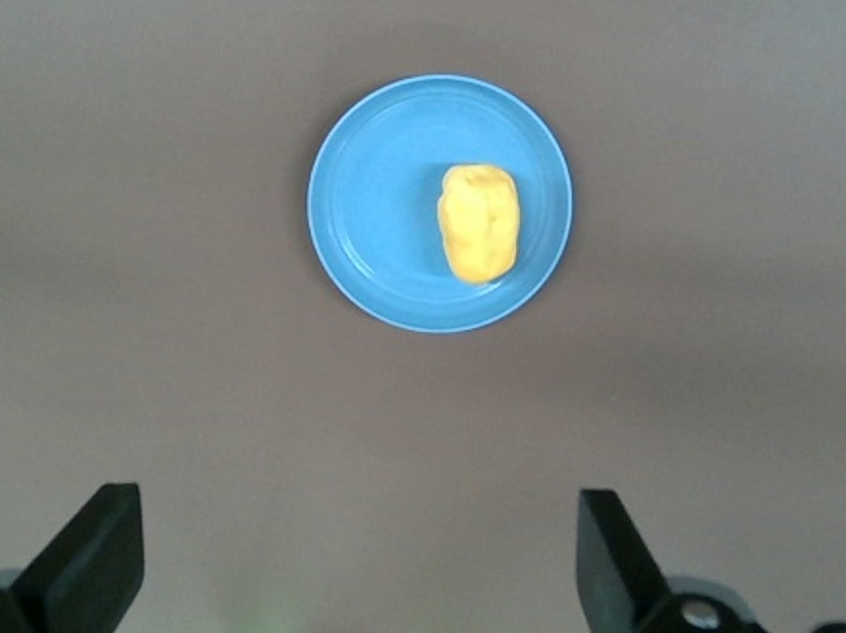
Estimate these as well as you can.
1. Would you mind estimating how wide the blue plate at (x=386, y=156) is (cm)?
My estimate is 19.8 centimeters.
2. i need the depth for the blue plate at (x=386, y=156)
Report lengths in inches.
Its depth is about 22.2 inches.
